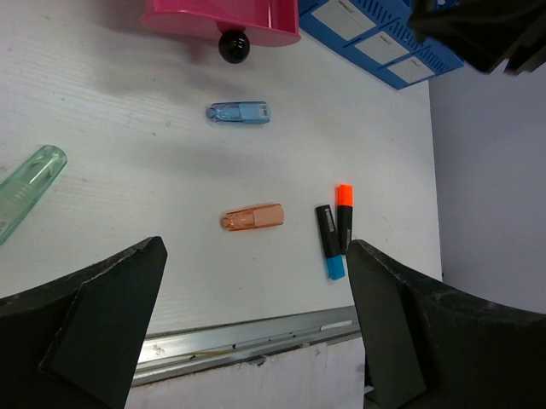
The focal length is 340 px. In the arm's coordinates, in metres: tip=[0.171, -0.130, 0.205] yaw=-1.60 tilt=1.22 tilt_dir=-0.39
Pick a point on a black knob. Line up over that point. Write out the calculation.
Black knob: pixel (234, 46)
Where the gripper would land: (107, 256)
Gap right in the image ≈ 0.072 m
Gap up in the image ≈ 0.196 m
Image right, in the arm's axes = (cos(yaw), sin(yaw)) = (cos(-1.60), sin(-1.60)) = (-0.029, -1.000)
Image up, in the arm's axes = (-sin(yaw), cos(yaw)) = (1.000, -0.029)
Move = gap right * image right + gap up * image up = 0.072 * (-0.029, -1.000) + 0.196 * (1.000, -0.029) = (0.194, -0.078) m
Goal = tip + move = (0.171, -0.130) + (0.194, -0.078) = (0.365, -0.208) m
Length of the move = sqrt(0.194^2 + (-0.078)^2) = 0.209 m
Lined up before moving (within 0.02 m)? 0.209 >= 0.02, so no
